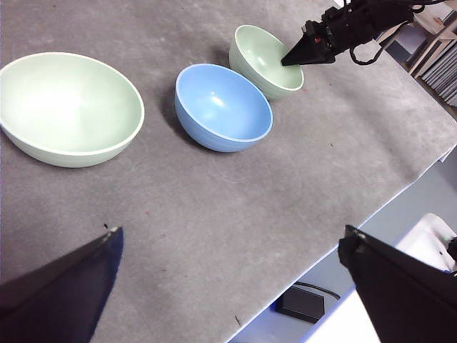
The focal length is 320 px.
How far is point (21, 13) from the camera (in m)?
0.436
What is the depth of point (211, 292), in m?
0.326
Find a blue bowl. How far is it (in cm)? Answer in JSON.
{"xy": [223, 107], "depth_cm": 48.3}
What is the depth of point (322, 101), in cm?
63.7
